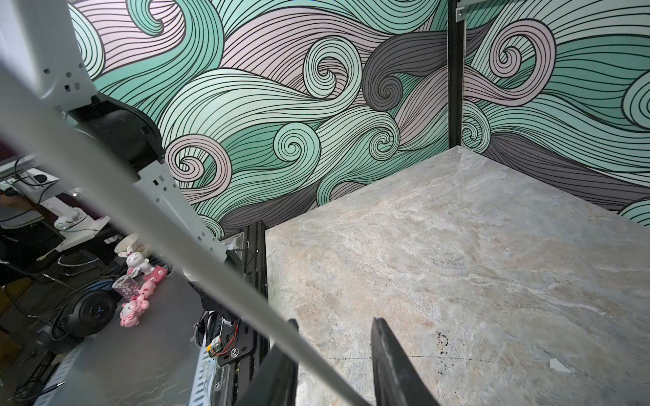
Point (x=196, y=223) is how far from the camera in inches? 14.9 inches
For the log: distance between point (x=421, y=226) and point (x=341, y=323) in inches? 11.3 inches
Answer this for the image: point (x=94, y=343) closer to the camera than point (x=471, y=387)? Reply YES or NO. NO
How far is point (x=341, y=323) from me, looking through this camera in inches? 17.0 inches
Point (x=318, y=254) closer than 40 inches to the lens? Reply YES or NO. YES
Checking: how far is point (x=471, y=387) from point (x=196, y=223) in inches? 18.4 inches
the depth at point (x=421, y=226) in inches? 22.1 inches
